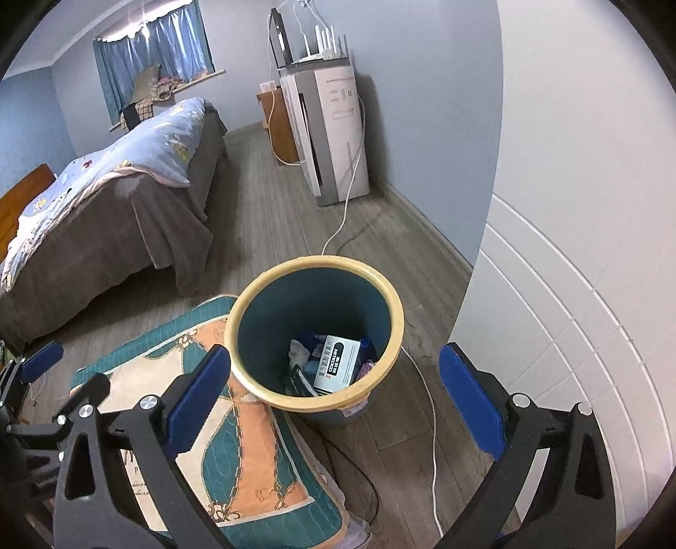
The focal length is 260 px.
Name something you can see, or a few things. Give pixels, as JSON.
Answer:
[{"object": "white cable", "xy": [434, 424]}, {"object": "white panelled door", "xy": [571, 275]}]

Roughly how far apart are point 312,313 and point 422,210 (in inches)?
20.68

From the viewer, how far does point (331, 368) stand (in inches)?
18.35

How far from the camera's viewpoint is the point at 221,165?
1.848 meters

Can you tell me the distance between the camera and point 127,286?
0.937 m

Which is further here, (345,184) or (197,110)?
(197,110)

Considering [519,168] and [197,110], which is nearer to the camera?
[519,168]

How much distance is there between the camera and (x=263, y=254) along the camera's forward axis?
914 millimetres

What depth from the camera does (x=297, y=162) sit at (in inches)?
59.80

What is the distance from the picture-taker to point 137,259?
28.00 inches

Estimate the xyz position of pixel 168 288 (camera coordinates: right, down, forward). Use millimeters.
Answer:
(-657, 47, 878)

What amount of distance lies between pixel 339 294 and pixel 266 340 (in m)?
0.159

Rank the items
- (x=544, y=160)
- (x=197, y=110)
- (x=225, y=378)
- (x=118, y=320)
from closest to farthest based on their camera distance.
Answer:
(x=225, y=378) < (x=544, y=160) < (x=118, y=320) < (x=197, y=110)

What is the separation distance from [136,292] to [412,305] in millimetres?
1102

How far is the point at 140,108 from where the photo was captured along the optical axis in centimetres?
194.2

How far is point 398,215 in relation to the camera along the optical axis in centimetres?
94.1

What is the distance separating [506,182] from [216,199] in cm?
147.0

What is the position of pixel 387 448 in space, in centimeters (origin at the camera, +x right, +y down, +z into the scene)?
(10.6, 34.2, 42.7)
